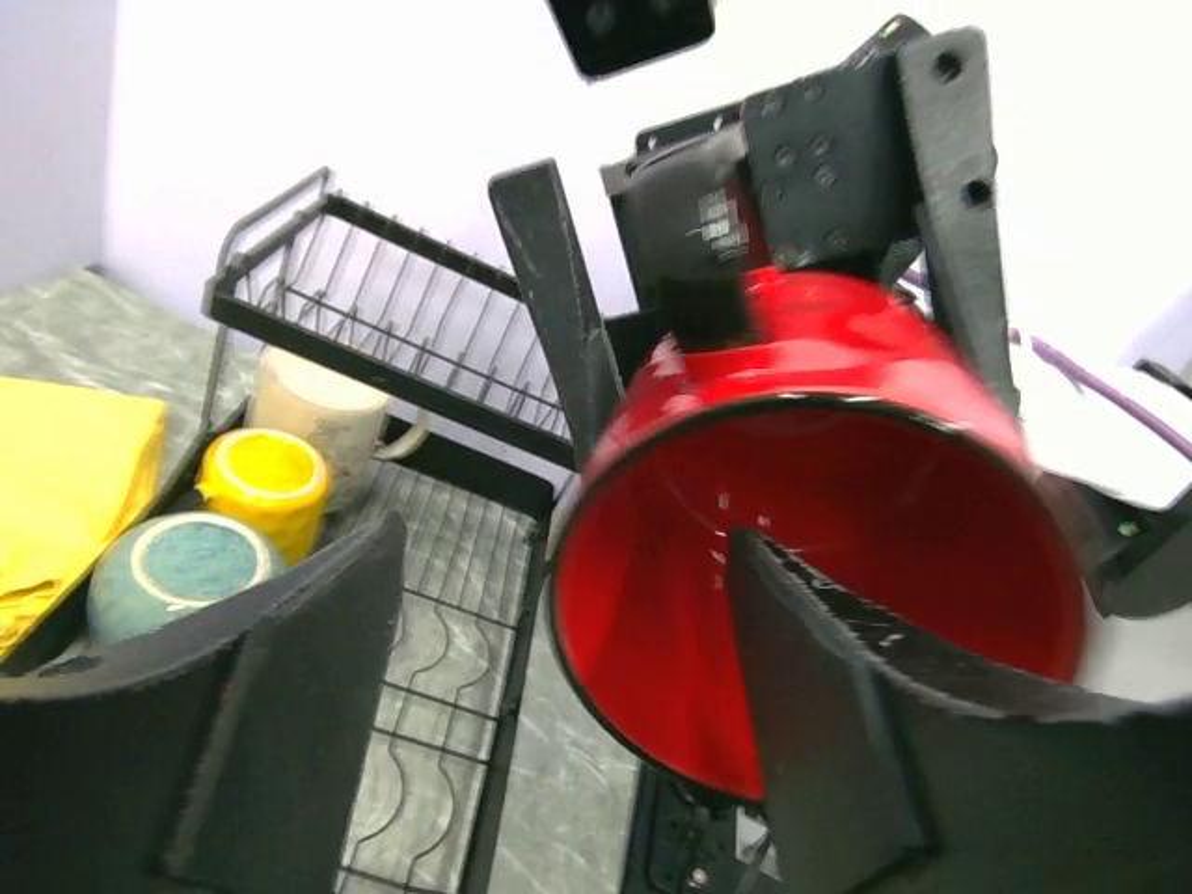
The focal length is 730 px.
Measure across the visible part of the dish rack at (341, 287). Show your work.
Actual size ≈ 47.8 cm
Opposite edges: (348, 198), (495, 852)
Apparent size = √((495 − 348)² + (852 − 198)²) = 670 px
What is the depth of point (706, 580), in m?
0.17
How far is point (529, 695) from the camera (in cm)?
59.3
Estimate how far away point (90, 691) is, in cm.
6.3
